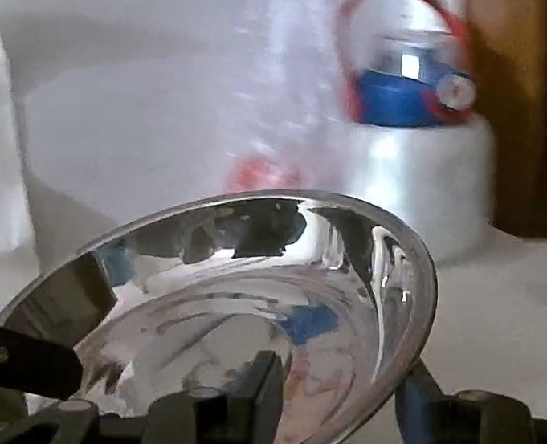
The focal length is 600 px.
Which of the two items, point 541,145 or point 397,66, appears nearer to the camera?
point 397,66

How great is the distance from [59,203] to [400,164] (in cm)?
24.4

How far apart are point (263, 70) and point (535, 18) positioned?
0.21m

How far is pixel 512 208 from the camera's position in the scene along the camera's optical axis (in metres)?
0.46

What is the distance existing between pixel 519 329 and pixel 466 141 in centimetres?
13.1

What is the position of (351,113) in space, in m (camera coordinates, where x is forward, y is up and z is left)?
(0.373, 0.069, -0.049)

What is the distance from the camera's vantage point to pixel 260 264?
0.720 feet

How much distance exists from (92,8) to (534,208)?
0.37m

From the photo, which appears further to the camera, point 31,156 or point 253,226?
point 31,156

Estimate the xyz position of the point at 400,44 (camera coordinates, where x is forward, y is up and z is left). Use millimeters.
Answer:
(386, 121, -84)

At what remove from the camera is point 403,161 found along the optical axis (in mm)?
384

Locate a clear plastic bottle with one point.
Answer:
(283, 71)

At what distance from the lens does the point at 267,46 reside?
360 mm

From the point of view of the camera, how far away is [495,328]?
336 millimetres

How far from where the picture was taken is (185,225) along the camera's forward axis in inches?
8.82

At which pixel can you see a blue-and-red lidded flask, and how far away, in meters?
(411, 71), 0.378 meters

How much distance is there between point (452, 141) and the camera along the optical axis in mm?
380

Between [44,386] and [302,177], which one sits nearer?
[44,386]

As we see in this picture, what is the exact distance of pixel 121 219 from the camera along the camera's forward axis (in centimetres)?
44.5
